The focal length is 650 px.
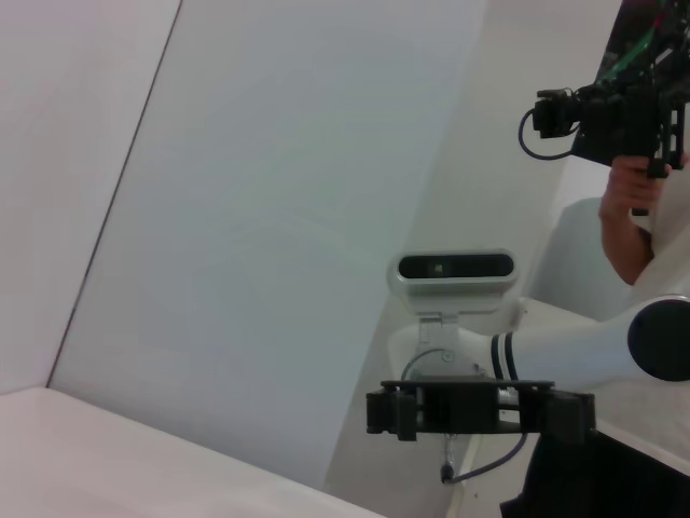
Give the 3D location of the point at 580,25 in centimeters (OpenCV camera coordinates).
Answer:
(67.8, -66.3, 185.6)

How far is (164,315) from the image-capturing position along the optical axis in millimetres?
892

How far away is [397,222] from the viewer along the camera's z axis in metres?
0.914

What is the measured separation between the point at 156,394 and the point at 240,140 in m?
0.362

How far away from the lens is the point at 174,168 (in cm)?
89.4

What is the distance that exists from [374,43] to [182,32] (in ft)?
0.852

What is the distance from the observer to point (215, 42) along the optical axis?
89.4 cm

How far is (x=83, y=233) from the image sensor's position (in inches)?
33.35

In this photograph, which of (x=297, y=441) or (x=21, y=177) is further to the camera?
(x=297, y=441)

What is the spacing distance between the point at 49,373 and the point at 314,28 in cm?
58.2

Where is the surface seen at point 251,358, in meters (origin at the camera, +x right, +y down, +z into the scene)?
(-0.118, 0.133, 0.901)

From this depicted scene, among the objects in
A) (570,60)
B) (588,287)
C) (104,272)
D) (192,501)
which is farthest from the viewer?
(588,287)

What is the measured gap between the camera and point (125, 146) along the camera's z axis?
2.884 feet

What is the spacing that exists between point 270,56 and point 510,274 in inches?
20.08

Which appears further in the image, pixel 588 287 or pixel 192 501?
pixel 588 287

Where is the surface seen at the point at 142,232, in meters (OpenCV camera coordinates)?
(-0.264, -0.040, 0.892)

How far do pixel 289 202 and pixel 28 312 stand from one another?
1.153 feet

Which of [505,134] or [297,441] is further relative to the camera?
[505,134]

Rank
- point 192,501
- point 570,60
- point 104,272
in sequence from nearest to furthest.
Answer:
point 192,501 → point 104,272 → point 570,60

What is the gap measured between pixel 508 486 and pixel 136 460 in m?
1.430

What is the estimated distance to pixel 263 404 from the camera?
90.3cm

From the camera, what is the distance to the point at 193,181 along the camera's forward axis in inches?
35.27

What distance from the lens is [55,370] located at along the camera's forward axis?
88.0cm
